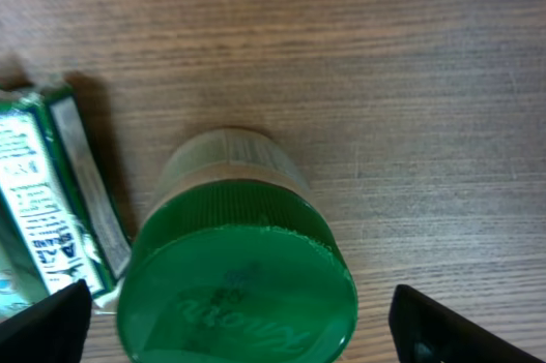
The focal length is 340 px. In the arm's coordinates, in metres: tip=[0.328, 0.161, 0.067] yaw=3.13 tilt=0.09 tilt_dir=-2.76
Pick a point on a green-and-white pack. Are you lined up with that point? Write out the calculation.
Green-and-white pack: at (23, 122)
Spot straight below the gripper: (239, 300)
Offset right in the image ≈ -0.073 m
Offset up in the image ≈ 0.041 m
Image right, in the arm's axes = (cos(yaw), sin(yaw)) = (cos(3.13), sin(3.13)) = (-1.000, 0.012)
Image up, in the arm's axes = (-sin(yaw), cos(yaw)) = (-0.012, -1.000)
Move = offset right · image right + offset up · image up = -0.073 · (-1.000, 0.012) + 0.041 · (-0.012, -1.000) = (0.073, -0.042) m
Goal = tip + move = (0.328, 0.161) + (0.073, -0.042) = (0.401, 0.119) m
Distance to move = √(0.073² + (-0.042)²) = 0.084 m
Lined up (within 0.02 m)? 0.084 ≥ 0.02, so no
